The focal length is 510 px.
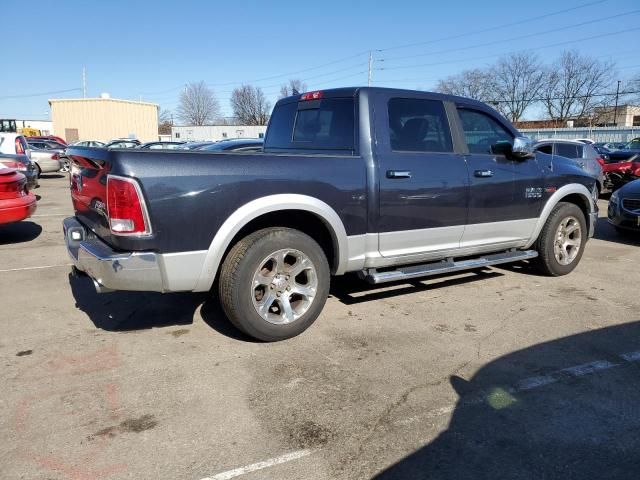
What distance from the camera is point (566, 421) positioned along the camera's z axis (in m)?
2.96

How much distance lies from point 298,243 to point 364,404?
4.45ft

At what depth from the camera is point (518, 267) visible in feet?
21.4

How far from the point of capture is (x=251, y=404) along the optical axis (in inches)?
123

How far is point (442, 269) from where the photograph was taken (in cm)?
476

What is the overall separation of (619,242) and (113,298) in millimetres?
7841

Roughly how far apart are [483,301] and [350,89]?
2.45 m

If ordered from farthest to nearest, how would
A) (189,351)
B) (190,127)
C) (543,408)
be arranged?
(190,127)
(189,351)
(543,408)

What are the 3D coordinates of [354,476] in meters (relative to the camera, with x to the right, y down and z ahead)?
(0.17, 1.14, 2.46)

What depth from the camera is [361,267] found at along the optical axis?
14.6 ft

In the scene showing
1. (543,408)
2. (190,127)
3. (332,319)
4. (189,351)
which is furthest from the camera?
(190,127)

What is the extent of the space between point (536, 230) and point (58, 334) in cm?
486

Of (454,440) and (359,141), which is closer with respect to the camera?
(454,440)

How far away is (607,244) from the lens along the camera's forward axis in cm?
833

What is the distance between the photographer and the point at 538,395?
10.7 feet

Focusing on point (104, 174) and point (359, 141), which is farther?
point (359, 141)

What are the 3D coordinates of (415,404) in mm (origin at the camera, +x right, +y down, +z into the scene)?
(585, 1008, 3137)

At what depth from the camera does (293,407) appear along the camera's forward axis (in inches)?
122

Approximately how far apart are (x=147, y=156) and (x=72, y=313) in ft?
7.02

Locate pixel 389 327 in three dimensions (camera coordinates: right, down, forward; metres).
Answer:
(0.60, 0.75, 4.42)

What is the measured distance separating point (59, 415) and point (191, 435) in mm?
840

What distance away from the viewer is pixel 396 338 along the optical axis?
418 centimetres

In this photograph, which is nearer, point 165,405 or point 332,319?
point 165,405
